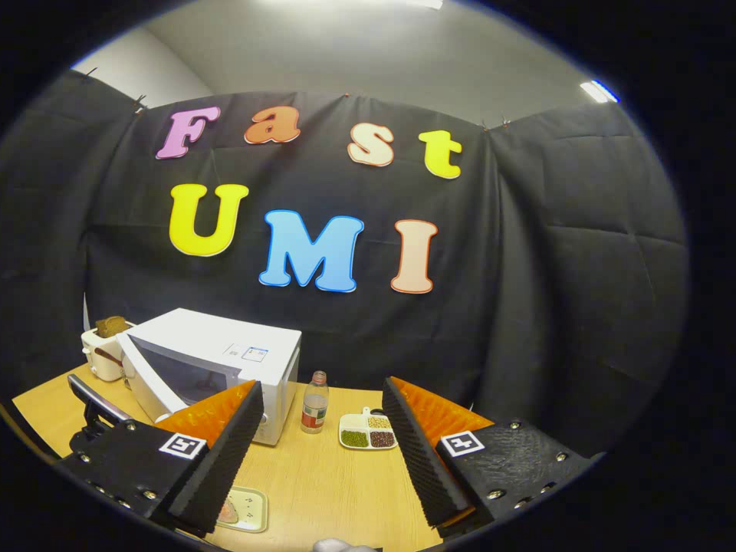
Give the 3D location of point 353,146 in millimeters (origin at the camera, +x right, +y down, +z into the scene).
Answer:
(-34, -561, 825)

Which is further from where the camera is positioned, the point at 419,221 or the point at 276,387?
the point at 419,221

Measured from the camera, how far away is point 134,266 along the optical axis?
25.63 inches

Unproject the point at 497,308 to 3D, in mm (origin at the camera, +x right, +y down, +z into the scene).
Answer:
(473, 126, 796)

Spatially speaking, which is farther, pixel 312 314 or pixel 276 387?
pixel 312 314

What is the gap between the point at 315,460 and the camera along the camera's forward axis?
391mm

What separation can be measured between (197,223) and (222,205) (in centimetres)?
13.0

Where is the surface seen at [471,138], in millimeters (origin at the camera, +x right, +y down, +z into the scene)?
(519, -714, 907)

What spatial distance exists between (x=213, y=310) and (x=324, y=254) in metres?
0.475

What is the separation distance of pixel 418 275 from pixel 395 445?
63.0 centimetres

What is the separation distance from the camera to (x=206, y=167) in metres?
0.711

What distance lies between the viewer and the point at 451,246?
889 mm

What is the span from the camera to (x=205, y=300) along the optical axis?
750mm

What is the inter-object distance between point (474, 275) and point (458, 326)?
0.735 ft

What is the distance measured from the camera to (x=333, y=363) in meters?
0.844

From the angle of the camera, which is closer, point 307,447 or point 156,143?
point 307,447

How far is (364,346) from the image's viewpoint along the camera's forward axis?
85.7 centimetres

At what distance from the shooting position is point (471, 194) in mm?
893

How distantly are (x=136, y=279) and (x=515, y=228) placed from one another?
149.5 cm

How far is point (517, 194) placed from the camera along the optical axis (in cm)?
78.3

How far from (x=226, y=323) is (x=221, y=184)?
1.923ft
